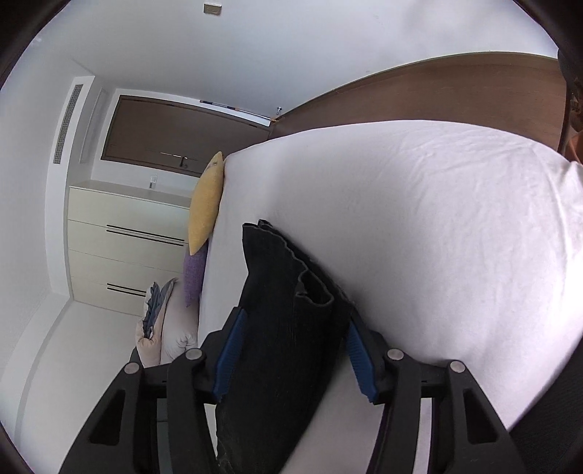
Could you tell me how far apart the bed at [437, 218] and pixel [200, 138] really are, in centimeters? ~349.9 centimeters
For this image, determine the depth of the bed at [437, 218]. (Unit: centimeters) ~8.8 centimeters
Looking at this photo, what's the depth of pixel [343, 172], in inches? ~6.5 inches
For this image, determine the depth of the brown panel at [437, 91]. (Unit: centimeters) ~69.4 centimeters
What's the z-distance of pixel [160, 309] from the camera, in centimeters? ~121.9 centimeters
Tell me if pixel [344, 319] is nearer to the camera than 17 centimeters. yes
